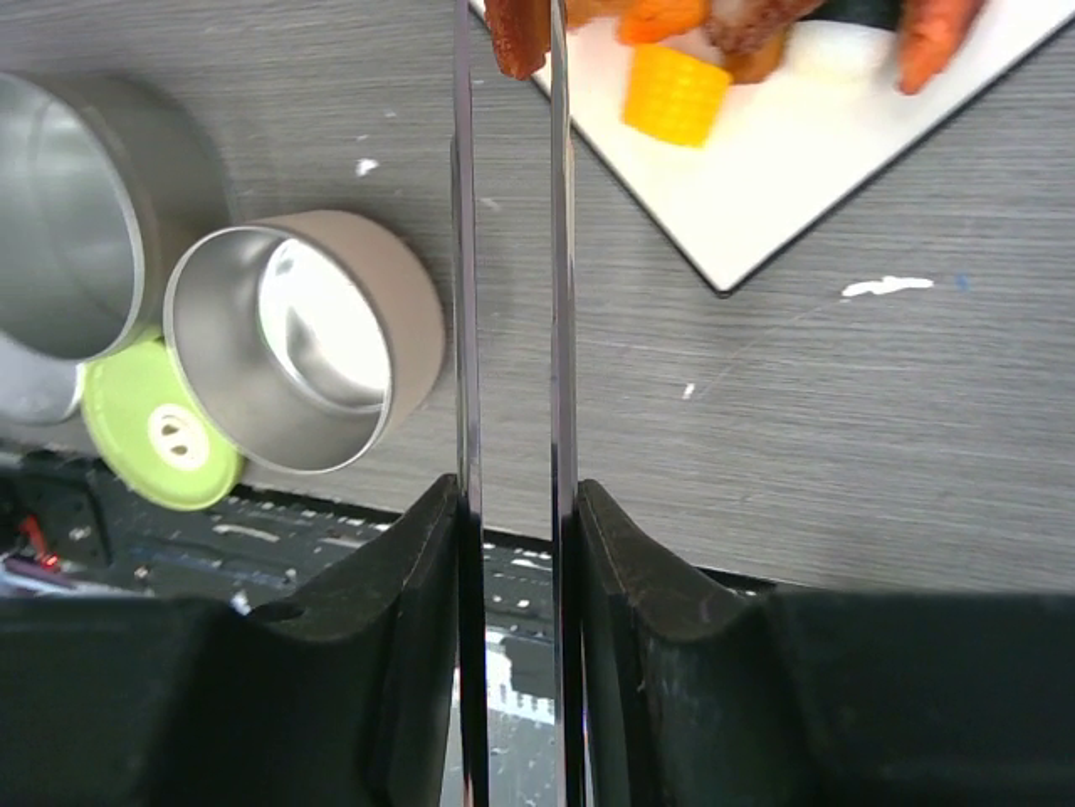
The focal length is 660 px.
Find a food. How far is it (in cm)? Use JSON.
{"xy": [677, 91], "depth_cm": 22.2}
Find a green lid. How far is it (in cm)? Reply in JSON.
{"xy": [152, 432], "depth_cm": 40.8}
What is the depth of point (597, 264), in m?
0.296
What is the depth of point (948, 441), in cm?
27.9
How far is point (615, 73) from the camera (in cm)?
25.0
